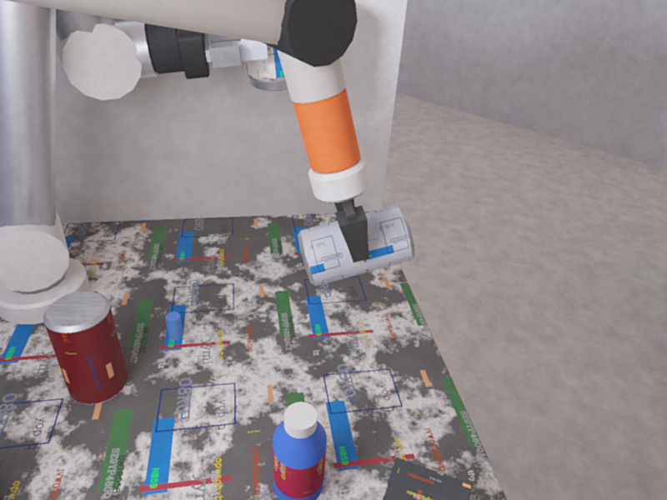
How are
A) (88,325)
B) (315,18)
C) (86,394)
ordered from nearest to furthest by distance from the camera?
(315,18) < (88,325) < (86,394)

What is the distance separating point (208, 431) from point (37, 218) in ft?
1.13

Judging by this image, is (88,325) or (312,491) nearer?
(312,491)

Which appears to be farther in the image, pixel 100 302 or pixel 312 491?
pixel 100 302

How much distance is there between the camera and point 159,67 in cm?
67.5

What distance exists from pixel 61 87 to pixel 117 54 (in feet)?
0.65

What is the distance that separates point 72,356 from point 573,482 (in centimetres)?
127.3

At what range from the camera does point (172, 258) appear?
0.84 m

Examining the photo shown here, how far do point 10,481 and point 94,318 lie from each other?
178 millimetres

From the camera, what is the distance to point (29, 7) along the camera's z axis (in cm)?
53.2

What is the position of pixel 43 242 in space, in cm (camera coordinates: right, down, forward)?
(-36.7, -1.0, 65.0)

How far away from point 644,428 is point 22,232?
63.53 inches

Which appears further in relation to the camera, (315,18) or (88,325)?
(88,325)

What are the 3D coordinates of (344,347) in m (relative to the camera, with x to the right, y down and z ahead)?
(0.015, 0.132, 0.694)

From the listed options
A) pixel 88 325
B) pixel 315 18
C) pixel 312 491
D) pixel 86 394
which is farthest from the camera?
pixel 86 394

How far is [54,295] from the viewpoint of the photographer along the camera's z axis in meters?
0.70

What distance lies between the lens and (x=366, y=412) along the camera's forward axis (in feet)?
2.00

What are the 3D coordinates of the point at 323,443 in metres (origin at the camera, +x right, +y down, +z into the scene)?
(-0.010, 0.181, 0.481)

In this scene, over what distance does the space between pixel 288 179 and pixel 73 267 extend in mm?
382

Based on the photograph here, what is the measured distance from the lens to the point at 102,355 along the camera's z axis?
56.3 cm

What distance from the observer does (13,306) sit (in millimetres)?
677

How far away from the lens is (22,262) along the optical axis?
25.60 inches

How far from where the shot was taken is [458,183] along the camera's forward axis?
2.69m
